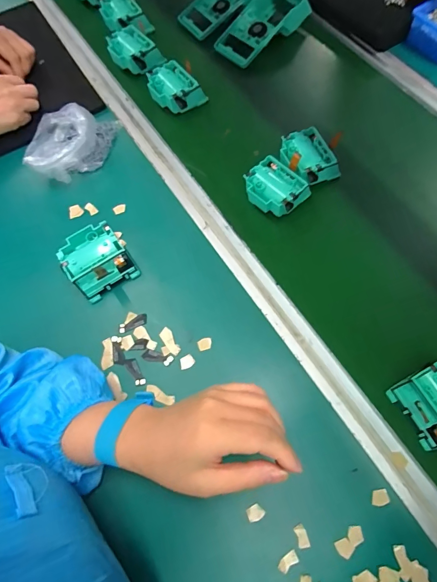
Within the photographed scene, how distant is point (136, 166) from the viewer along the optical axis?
555 millimetres

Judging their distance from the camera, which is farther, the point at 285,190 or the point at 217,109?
the point at 217,109

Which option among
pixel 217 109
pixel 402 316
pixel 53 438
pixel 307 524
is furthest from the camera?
pixel 217 109

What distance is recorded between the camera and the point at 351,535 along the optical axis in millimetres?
347

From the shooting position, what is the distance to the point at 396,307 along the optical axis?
1.736 ft

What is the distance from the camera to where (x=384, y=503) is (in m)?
0.35

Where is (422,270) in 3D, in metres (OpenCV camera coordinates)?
(0.306, -0.032, 0.512)

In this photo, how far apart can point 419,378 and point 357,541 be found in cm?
17.6

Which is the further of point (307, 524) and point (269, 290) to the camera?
point (269, 290)

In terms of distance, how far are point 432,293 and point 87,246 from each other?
487 millimetres

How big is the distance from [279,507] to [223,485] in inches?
5.24

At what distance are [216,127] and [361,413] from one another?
1.593ft

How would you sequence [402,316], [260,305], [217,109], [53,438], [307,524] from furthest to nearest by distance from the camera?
1. [217,109]
2. [402,316]
3. [260,305]
4. [307,524]
5. [53,438]

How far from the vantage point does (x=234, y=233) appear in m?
0.50

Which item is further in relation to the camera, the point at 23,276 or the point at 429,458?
the point at 23,276

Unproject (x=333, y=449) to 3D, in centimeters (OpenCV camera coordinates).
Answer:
(12.6, 17.3, 37.8)

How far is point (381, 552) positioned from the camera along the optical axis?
0.34m

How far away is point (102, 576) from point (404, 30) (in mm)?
899

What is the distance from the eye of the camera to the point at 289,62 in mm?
644

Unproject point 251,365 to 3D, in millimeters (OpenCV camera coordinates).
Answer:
(40, 89, 422)

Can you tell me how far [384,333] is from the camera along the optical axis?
21.01 inches

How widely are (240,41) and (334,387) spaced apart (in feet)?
2.06

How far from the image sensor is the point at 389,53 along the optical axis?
2.098 ft
